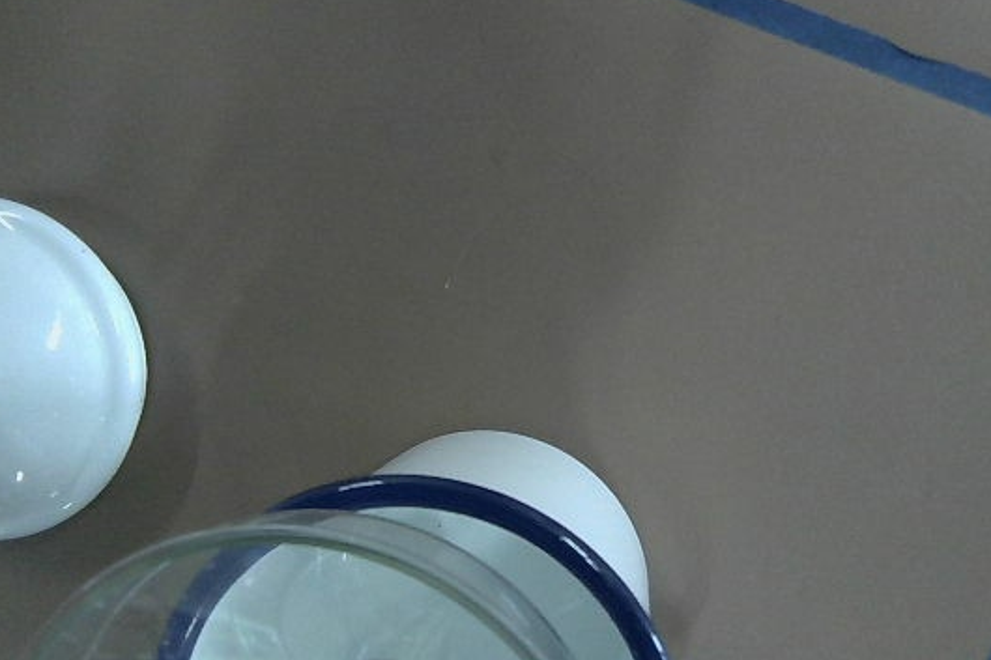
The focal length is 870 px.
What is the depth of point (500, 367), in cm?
26.3
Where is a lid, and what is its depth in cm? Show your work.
Position in the image: (47, 348)
Endpoints: (47, 217), (47, 526)
Span in the image = 526 - 217 = 309 px
True span ≈ 9.5 cm
Distance from the camera = focal length · true span / span in the image = 870 · 9.5 / 309 = 26.7 cm
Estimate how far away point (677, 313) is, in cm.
25.6
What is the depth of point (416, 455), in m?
0.254
